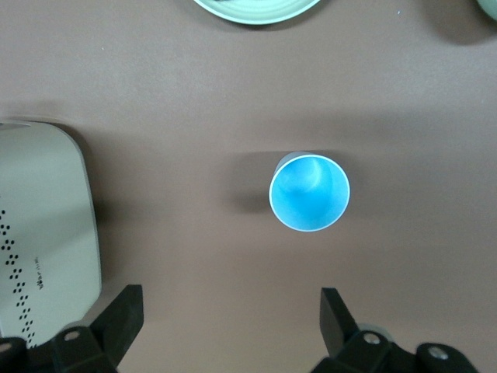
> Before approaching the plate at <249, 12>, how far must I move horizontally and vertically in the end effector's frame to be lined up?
Move 9 millimetres to the right and 232 millimetres up.
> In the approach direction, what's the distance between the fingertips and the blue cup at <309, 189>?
It's 205 millimetres.
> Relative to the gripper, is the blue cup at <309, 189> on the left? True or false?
false
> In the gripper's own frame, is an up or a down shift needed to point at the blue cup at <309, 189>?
You'd move up.
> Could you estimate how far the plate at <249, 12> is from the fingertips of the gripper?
284 millimetres away.
